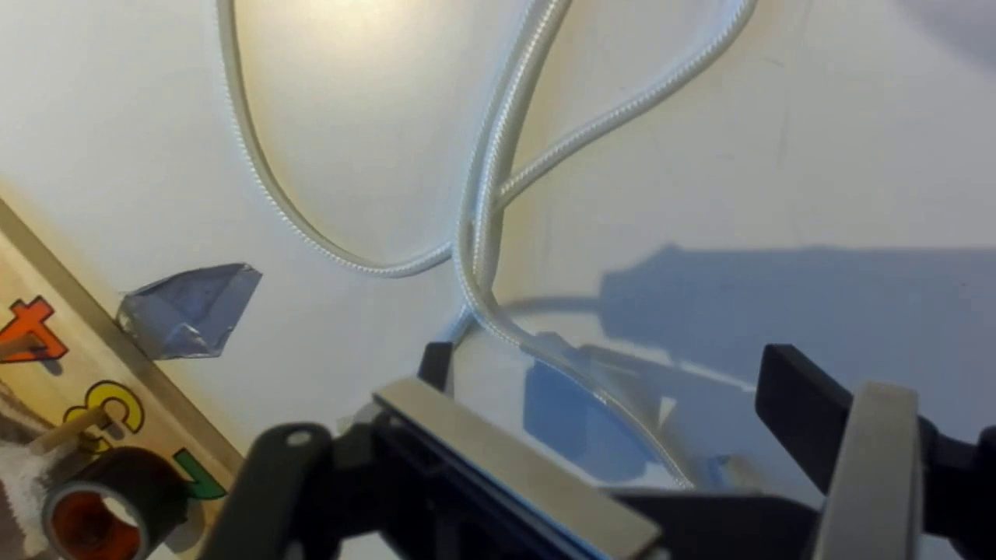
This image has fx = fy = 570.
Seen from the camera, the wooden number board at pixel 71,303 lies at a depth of 238 millimetres.
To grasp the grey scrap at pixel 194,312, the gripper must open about 39 millimetres.
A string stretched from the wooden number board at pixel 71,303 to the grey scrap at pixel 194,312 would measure 48 millimetres.
